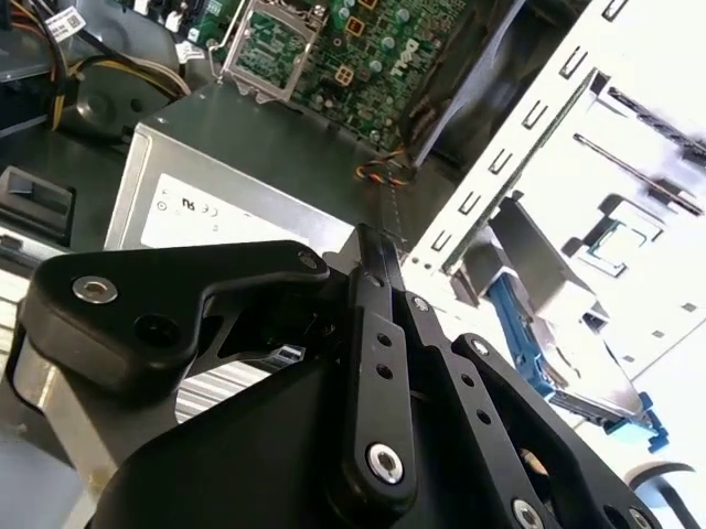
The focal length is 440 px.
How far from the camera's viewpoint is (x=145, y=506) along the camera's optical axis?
0.162ft

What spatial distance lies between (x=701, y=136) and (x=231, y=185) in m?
0.359

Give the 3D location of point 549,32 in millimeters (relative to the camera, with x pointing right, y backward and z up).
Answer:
(80, -174, 93)

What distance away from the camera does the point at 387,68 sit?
1.025 feet

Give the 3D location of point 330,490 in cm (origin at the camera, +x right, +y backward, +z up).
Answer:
(-0.3, -6.0, -3.2)

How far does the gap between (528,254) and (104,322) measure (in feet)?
0.945

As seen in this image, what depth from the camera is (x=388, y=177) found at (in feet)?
0.944

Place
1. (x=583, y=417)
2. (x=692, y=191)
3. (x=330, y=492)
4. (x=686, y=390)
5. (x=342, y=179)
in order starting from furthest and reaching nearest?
(x=686, y=390) > (x=692, y=191) > (x=583, y=417) > (x=342, y=179) > (x=330, y=492)

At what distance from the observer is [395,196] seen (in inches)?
11.18

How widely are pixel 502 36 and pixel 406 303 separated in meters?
0.123

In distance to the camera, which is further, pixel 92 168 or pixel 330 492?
pixel 92 168

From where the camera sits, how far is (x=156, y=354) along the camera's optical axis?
0.066 metres

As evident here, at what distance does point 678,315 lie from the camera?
1.439ft

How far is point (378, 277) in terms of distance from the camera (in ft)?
0.407

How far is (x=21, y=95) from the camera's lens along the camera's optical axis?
26.0 centimetres

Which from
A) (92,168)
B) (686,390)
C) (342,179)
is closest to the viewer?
(342,179)

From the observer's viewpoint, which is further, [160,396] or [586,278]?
[586,278]

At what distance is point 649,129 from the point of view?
0.335 m

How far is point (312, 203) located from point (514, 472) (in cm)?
16.6

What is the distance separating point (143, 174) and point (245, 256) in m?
0.135

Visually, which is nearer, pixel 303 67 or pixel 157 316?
pixel 157 316

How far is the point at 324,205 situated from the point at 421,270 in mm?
58

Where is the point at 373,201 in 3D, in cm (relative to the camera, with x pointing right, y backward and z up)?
(1.3, -25.9, 3.7)
